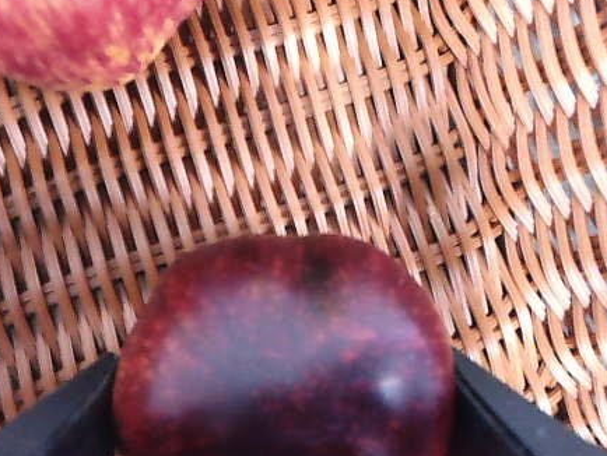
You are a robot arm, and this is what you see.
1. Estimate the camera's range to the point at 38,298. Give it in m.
0.148 m
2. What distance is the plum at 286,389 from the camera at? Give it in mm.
93 mm
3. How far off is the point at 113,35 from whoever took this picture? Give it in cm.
10.7 cm
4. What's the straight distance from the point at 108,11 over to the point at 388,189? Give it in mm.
86 mm
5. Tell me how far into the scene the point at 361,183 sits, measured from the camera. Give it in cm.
16.2 cm
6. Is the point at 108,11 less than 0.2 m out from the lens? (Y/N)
Y
